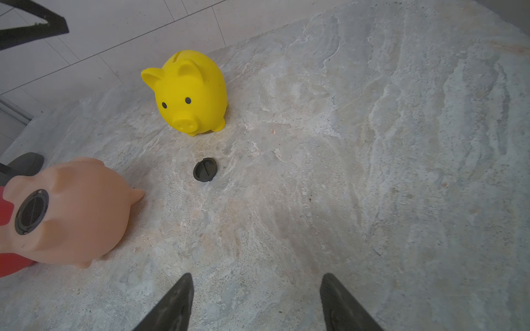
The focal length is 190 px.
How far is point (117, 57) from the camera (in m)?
0.485
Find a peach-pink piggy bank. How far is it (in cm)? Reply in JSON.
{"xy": [72, 202], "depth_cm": 19.3}
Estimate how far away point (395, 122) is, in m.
0.232
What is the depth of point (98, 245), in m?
0.211
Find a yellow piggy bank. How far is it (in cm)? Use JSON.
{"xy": [188, 85], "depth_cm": 24.1}
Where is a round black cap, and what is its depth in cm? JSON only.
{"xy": [205, 170], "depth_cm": 27.3}
